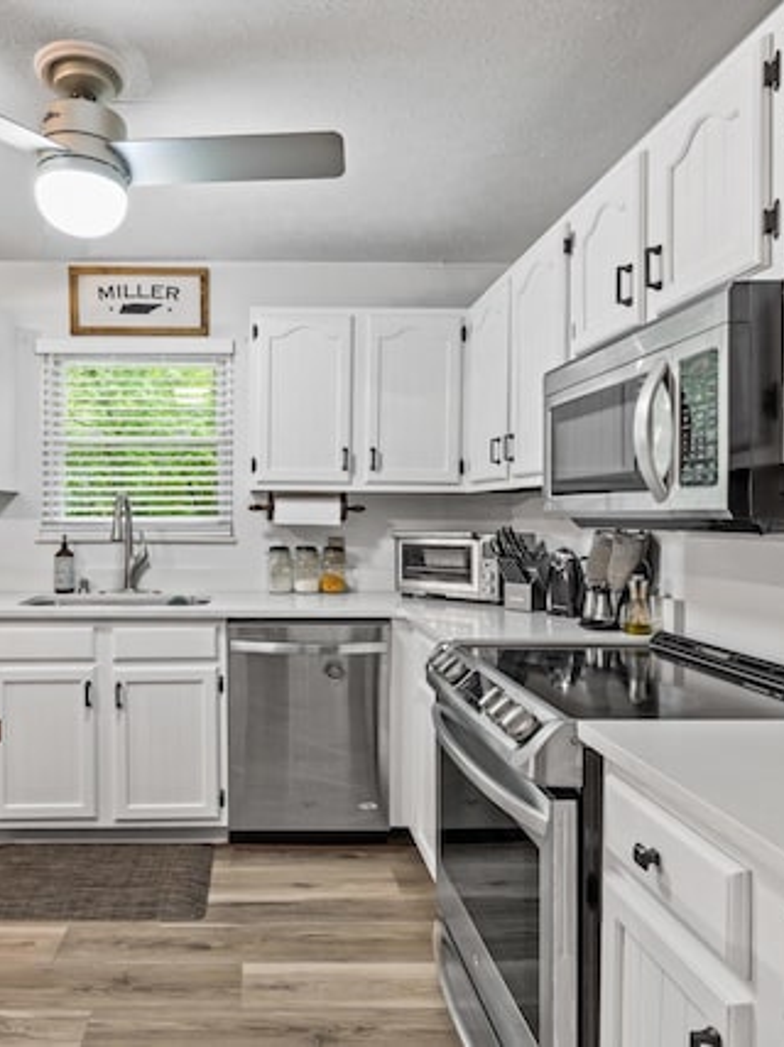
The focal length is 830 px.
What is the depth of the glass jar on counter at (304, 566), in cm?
371.3
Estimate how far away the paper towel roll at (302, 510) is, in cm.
360.7
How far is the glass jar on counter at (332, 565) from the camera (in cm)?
370.5
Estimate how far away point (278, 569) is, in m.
3.732
